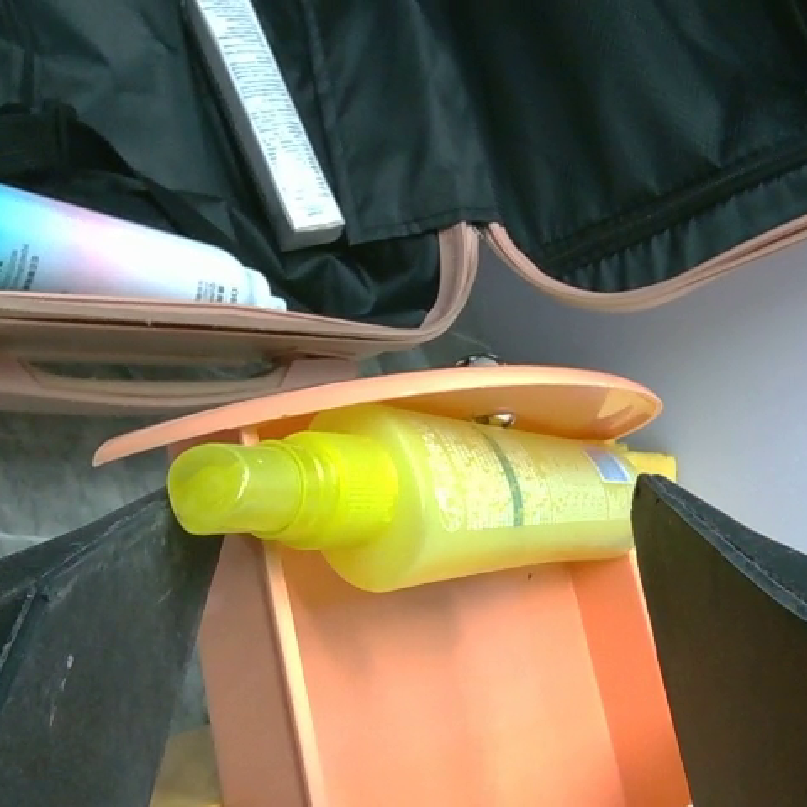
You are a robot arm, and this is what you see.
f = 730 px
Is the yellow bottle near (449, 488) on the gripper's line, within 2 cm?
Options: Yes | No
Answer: Yes
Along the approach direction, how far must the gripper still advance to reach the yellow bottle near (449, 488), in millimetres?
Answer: 6 mm
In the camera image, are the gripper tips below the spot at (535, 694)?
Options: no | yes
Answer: no
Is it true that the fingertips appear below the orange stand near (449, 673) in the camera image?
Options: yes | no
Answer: no
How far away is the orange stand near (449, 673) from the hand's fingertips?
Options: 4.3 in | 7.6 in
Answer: 4.3 in
